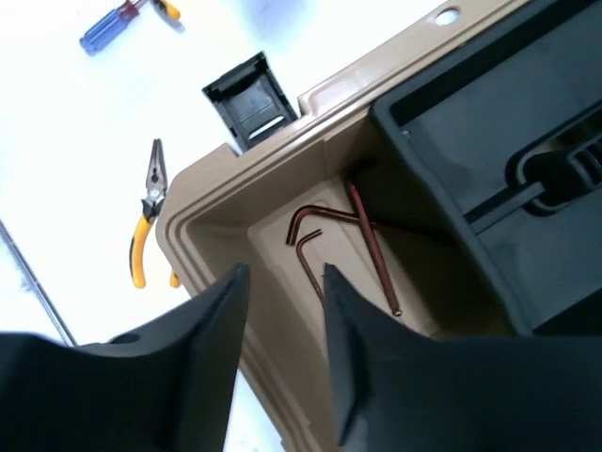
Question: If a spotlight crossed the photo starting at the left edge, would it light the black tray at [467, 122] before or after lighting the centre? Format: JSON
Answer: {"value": "after"}

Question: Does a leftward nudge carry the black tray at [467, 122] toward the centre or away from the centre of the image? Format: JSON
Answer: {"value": "toward the centre"}

